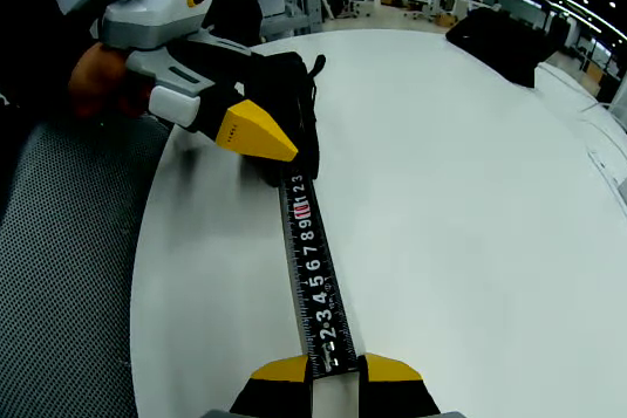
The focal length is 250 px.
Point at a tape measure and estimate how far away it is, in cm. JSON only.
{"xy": [319, 307], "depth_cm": 11.6}
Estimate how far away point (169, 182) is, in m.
0.20
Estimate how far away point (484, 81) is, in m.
0.25
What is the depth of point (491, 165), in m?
0.18
